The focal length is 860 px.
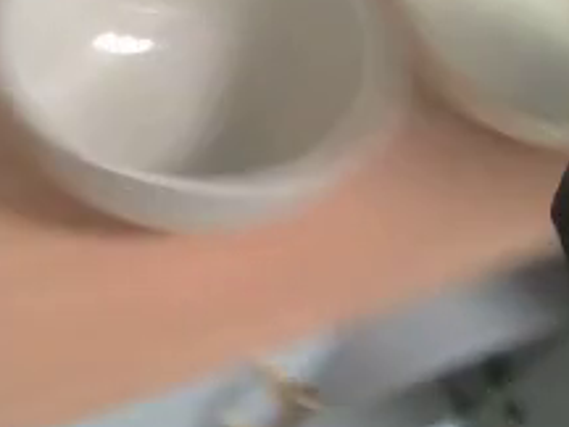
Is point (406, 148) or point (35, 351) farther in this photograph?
point (406, 148)

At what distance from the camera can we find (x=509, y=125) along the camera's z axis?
15.33 inches

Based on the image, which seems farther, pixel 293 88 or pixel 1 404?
pixel 293 88

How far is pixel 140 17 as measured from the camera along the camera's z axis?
0.356 meters

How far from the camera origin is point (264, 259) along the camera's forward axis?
0.319m

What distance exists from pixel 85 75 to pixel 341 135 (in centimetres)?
10.9

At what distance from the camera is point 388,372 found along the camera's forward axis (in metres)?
0.729

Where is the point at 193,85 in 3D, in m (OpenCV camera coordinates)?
(-0.040, -0.054, 0.363)

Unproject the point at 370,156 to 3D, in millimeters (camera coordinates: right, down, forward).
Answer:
(34, -23, 364)

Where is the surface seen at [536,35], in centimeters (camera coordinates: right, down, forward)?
(12.2, -8.8, 44.3)

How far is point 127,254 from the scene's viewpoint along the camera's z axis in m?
0.305

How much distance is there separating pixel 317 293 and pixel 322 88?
0.079 meters

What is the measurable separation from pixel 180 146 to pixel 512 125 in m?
0.148

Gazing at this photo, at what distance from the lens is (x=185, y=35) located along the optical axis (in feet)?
1.206

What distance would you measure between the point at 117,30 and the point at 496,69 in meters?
0.179

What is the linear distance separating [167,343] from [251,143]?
3.69 inches

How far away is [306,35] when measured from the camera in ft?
1.142

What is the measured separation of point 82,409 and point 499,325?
1.910 ft

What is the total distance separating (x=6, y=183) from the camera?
0.310 metres

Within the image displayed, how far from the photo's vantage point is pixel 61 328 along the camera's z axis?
281 mm
